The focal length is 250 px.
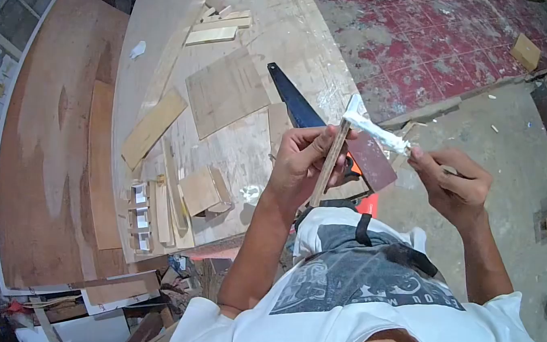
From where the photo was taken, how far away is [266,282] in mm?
344

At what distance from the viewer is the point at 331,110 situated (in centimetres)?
82.1

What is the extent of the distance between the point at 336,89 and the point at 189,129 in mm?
578

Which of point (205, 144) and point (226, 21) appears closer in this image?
point (205, 144)

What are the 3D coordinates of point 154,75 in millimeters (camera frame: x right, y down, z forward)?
(-593, -439, 1037)

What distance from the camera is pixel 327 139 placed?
10.42 inches

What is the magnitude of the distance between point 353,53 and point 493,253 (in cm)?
153.3

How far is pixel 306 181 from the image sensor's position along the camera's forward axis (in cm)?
32.1

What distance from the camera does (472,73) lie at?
1.219 meters

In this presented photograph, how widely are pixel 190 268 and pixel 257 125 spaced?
4.091 ft

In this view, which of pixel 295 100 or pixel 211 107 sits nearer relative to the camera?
pixel 295 100

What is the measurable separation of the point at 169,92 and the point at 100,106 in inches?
35.53

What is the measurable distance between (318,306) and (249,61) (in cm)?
92.7

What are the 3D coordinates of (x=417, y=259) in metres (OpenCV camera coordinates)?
(0.229, 0.151, 0.341)

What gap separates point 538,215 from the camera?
1.016m

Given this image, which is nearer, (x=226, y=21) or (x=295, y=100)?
(x=295, y=100)

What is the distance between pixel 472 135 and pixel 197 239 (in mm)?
1708

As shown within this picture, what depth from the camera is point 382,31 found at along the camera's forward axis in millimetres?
1430

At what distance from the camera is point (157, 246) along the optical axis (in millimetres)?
818

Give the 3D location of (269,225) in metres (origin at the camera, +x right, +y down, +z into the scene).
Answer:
(-0.007, 0.072, 0.329)

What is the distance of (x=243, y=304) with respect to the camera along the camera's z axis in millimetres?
357
